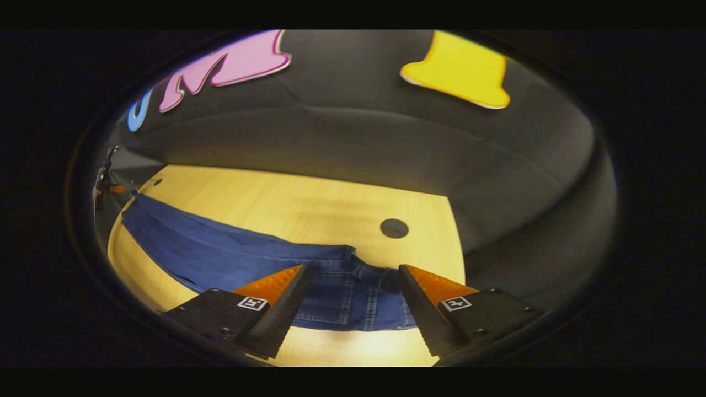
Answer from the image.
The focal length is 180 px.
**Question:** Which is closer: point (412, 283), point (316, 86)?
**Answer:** Point (412, 283).

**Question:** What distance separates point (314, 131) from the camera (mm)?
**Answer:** 238 millimetres.

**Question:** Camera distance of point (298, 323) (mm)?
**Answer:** 139 millimetres.

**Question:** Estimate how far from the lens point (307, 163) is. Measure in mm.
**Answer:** 307 millimetres.

